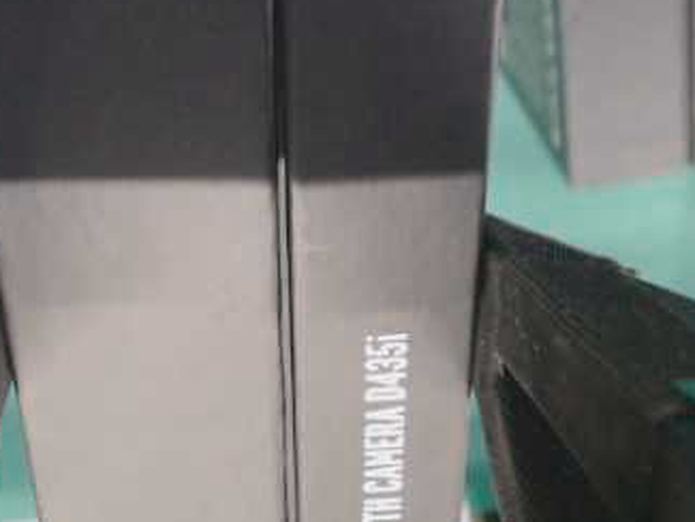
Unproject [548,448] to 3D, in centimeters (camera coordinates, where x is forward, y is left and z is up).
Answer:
(14.0, -2.0, -1.9)

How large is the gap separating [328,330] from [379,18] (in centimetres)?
3.7

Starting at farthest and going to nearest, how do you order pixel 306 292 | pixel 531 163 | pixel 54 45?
pixel 531 163 > pixel 306 292 > pixel 54 45

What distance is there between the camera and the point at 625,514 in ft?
0.374

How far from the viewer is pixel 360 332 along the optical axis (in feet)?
0.484

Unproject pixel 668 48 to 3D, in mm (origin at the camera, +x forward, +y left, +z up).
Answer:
(366, -84, 56)

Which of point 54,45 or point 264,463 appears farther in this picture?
point 264,463

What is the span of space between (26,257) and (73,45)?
1.03 inches

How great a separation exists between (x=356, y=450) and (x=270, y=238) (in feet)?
0.100

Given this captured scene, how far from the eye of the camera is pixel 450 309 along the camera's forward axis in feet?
0.481

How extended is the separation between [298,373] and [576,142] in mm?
239

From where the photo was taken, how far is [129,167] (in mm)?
133

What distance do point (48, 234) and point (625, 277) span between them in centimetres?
5.8

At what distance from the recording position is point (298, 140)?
0.132m

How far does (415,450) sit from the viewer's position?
0.515 feet

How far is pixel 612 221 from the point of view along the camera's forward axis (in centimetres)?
48.9

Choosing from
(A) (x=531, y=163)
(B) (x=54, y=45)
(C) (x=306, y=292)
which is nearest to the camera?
(B) (x=54, y=45)

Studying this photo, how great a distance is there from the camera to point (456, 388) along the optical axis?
0.153m

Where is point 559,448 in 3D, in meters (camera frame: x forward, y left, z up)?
(0.139, -0.021, -0.019)

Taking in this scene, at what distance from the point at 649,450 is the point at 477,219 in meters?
0.040

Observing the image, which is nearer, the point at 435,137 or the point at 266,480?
the point at 435,137

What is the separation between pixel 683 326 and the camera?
12.1cm

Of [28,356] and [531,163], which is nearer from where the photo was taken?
[28,356]
